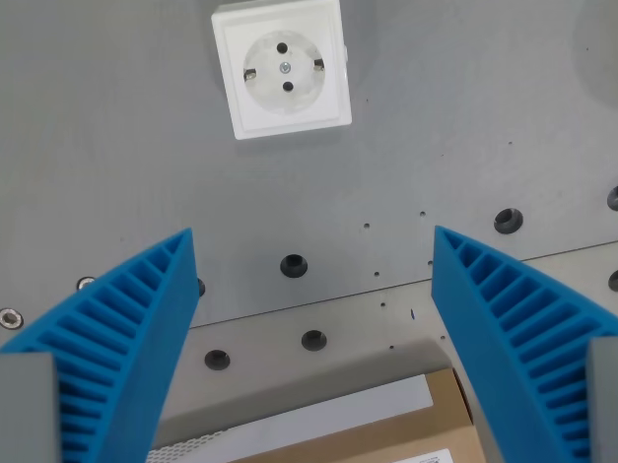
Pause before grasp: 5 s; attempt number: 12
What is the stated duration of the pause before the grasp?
5 s
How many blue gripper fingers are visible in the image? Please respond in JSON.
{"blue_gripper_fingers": 2}
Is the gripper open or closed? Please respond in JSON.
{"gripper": "open"}
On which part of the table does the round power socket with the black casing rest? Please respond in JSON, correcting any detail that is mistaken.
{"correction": "The power socket has a square white casing, not a round black one.", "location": "the grey surface, near the top of the image"}
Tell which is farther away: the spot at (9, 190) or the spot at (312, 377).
The spot at (312, 377)
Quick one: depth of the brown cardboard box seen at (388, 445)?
15.0 inches
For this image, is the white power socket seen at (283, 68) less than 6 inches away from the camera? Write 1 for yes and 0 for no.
0
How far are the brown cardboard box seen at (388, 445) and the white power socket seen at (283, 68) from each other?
9.5 inches
